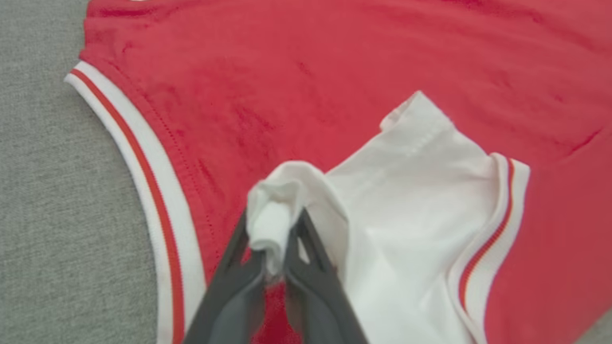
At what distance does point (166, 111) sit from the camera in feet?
0.533

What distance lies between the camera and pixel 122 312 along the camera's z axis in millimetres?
115

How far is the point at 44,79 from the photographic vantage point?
0.171 meters

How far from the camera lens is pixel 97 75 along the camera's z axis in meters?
0.166

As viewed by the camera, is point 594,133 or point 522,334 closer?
point 522,334

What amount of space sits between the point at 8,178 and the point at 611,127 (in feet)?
0.933

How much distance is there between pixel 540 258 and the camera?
0.155 meters

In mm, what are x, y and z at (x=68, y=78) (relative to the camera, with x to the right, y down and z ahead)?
(-103, -41, 159)

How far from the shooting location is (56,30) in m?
0.198

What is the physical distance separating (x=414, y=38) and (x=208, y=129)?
0.144m

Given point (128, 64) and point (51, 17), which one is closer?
point (128, 64)

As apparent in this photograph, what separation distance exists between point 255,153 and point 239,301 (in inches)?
3.80

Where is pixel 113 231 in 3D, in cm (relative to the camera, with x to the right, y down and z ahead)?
(-6.8, 2.1, 13.1)

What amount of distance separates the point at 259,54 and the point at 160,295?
0.135 meters

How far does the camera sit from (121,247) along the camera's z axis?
12.8 cm

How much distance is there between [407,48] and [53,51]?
7.57 inches

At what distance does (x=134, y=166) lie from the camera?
0.145 metres

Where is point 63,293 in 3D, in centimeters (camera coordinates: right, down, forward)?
(-7.8, 3.9, 11.5)

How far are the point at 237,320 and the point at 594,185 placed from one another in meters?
0.185

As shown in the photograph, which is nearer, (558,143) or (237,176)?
(237,176)

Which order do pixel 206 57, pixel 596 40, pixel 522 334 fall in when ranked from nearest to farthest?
pixel 522 334, pixel 206 57, pixel 596 40

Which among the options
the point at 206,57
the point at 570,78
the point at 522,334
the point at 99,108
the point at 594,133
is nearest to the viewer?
the point at 522,334

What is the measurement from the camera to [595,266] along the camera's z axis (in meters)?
0.161
